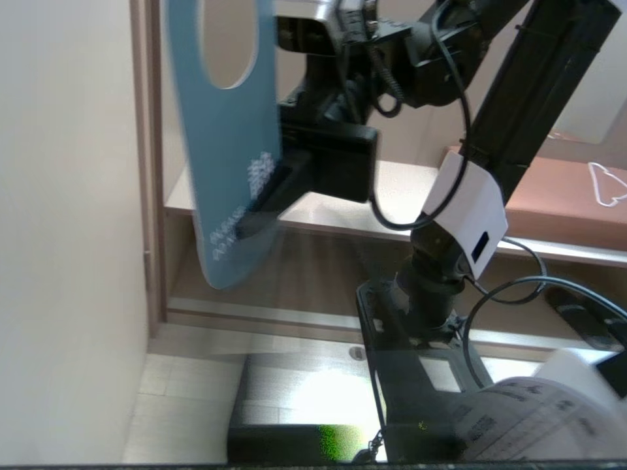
Judging by eye, point (91, 420) is sixty-nine centimetres from the camera.
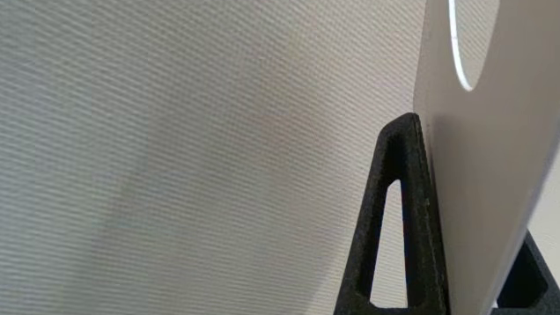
Judging by eye, point (363, 139) is twenty-three centimetres from the camera.
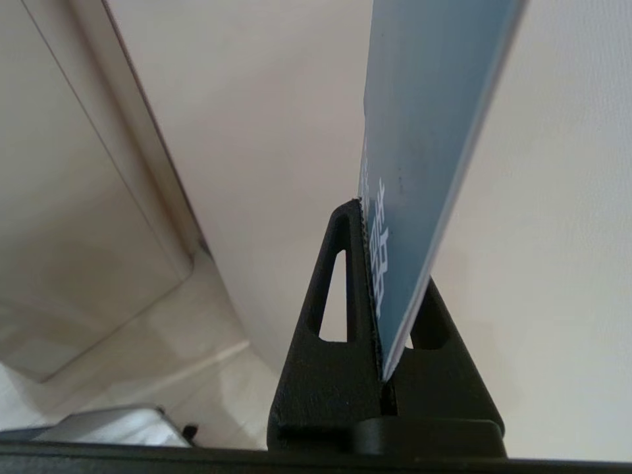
Judging by eye, point (160, 361) is one hundred two centimetres from the camera.
